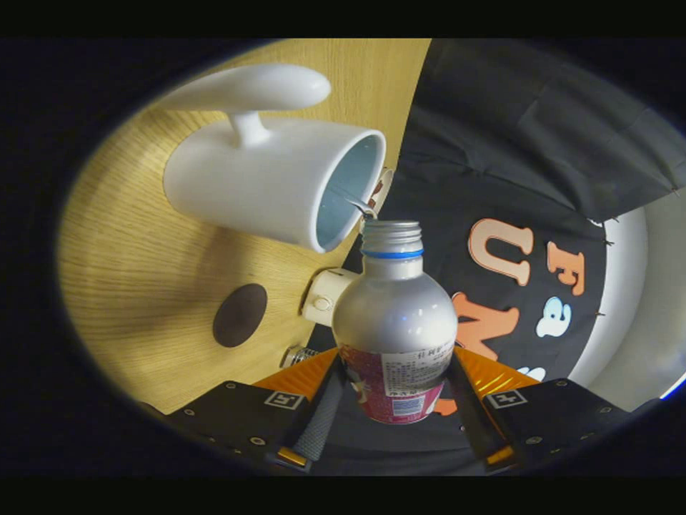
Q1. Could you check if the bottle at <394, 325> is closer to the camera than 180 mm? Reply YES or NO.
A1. YES

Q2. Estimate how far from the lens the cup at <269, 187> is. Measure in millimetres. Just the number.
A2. 65

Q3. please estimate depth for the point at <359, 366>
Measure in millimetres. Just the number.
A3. 105

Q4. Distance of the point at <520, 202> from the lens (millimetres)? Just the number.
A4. 640

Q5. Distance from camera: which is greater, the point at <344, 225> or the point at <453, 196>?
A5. point at <453, 196>

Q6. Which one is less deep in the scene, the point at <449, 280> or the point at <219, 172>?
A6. point at <219, 172>

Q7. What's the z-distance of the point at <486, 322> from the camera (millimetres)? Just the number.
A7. 623

